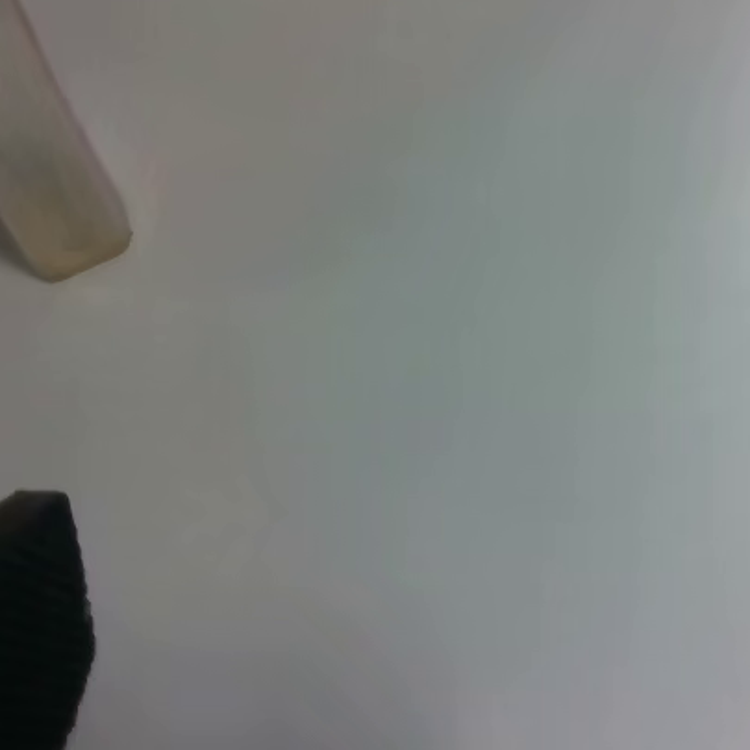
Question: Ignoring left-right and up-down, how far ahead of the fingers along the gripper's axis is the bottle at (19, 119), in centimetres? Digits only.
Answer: 34.3

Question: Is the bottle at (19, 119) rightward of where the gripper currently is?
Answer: No.

